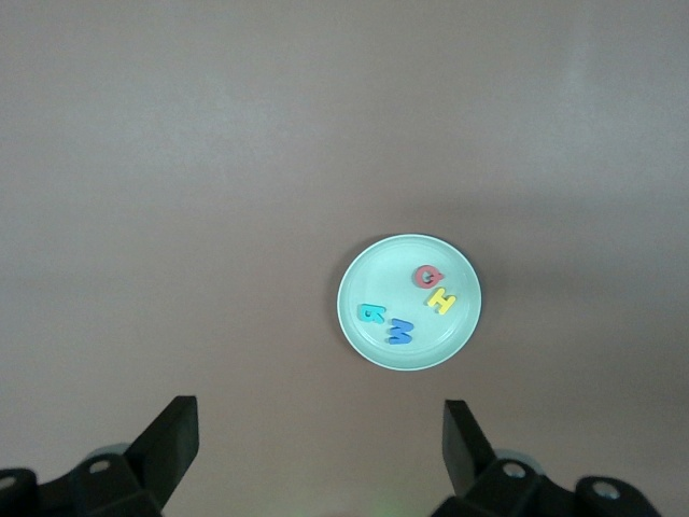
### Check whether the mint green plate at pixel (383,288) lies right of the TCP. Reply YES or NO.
YES.

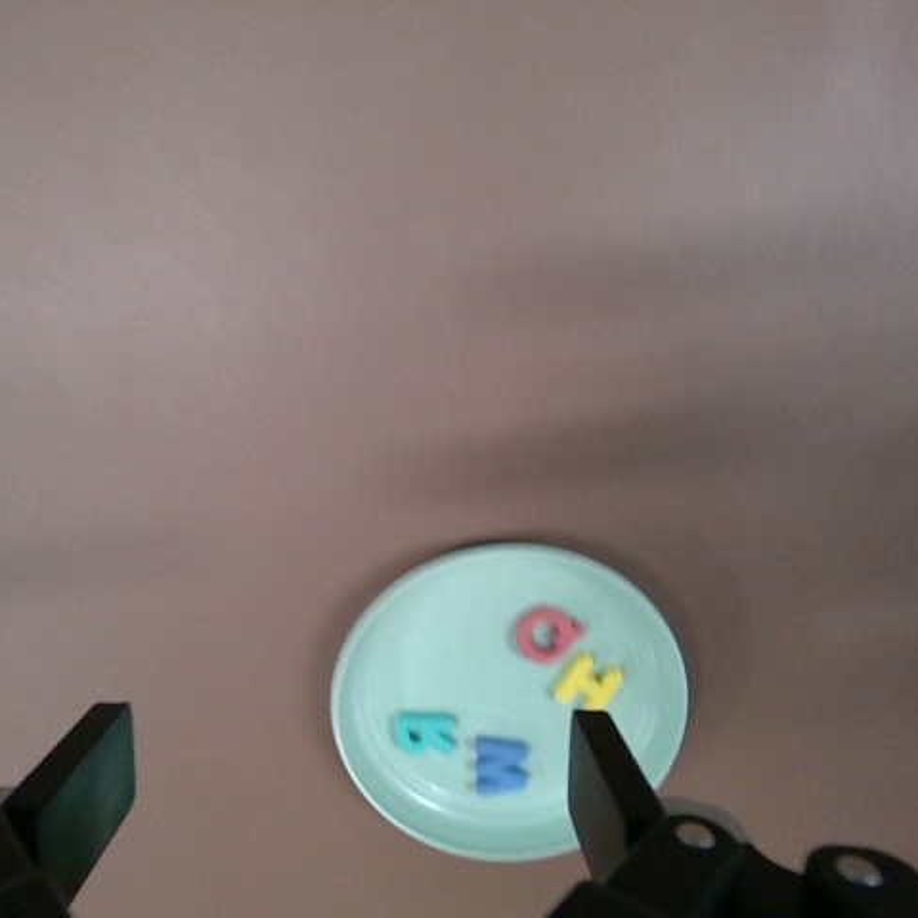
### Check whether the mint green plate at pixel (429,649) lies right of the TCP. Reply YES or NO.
YES.

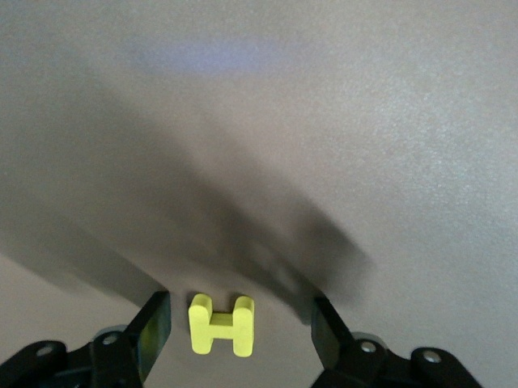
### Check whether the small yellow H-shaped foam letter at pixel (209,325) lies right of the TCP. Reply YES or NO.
NO.

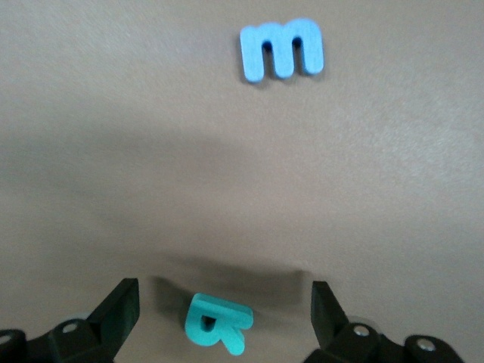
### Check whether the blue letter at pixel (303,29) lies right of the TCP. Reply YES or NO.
YES.

